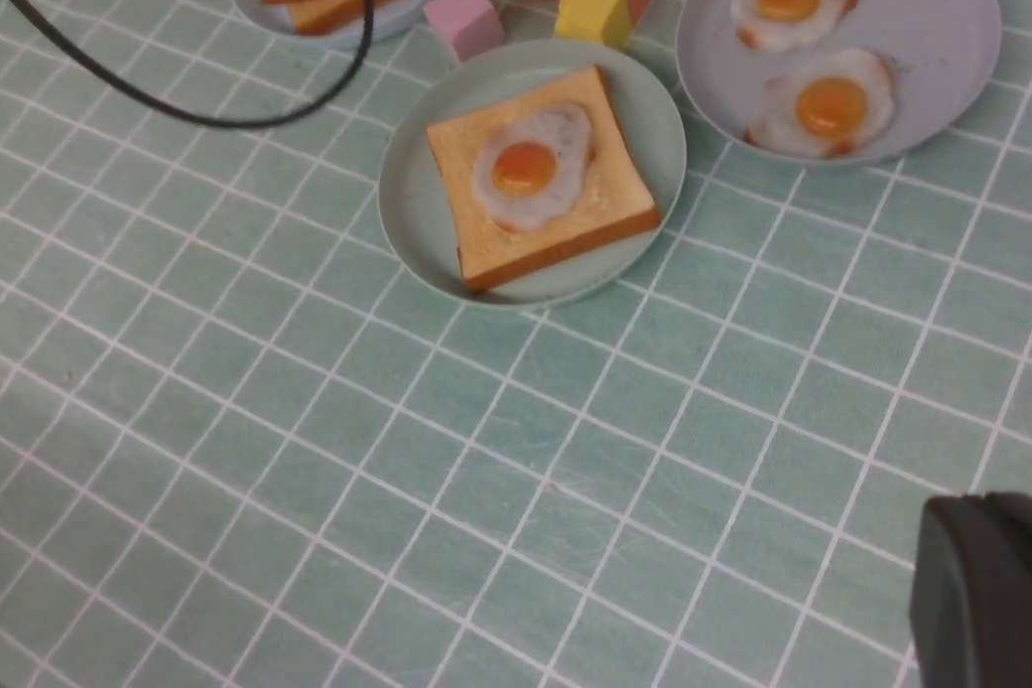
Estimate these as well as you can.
the slice at (613, 212) width (real): 4.3 in
sensor-to-plate at (511, 68) distance: 22.8 in
the slice at (613, 212) depth from viewpoint: 20.0 in
